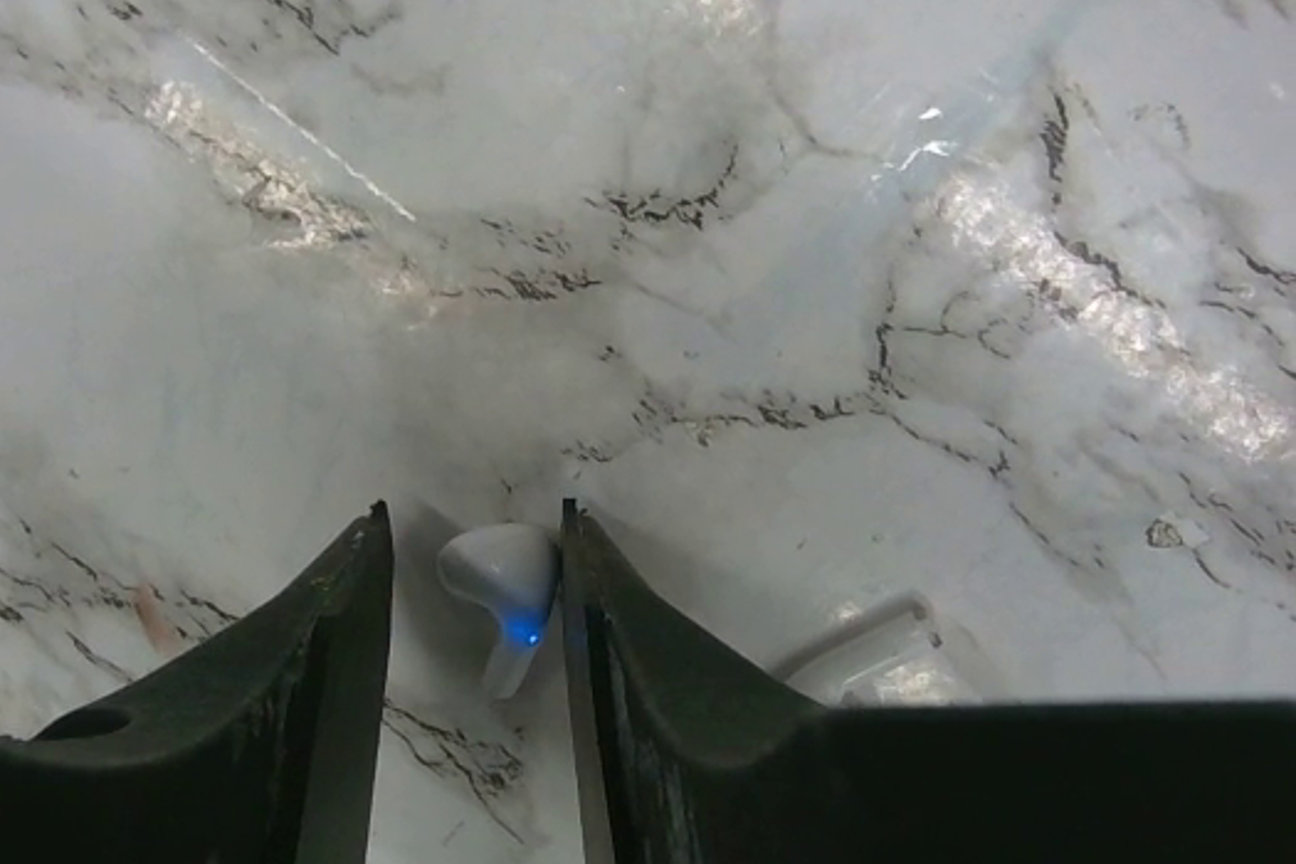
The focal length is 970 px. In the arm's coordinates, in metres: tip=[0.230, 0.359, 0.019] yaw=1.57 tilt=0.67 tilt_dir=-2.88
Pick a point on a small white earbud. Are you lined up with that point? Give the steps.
Small white earbud: pixel (499, 569)
Spot straight below the gripper: (479, 538)
Offset right in the picture ≈ 0.004 m
Offset up in the picture ≈ -0.004 m
Picture right, in the arm's axes = (cos(yaw), sin(yaw)) = (cos(1.57), sin(1.57)) = (0.001, 1.000)
Picture up, in the arm's axes = (-sin(yaw), cos(yaw)) = (-1.000, 0.001)
Move = offset right × picture right + offset up × picture up = 0.004 × (0.001, 1.000) + (-0.004) × (-1.000, 0.001) = (0.004, 0.004) m
New position = tip + move = (0.230, 0.359) + (0.004, 0.004) = (0.234, 0.363) m
Length of the move = √(0.004² + 0.004²) = 0.006 m
Lined up (within 0.02 m)? 0.006 < 0.02, so yes
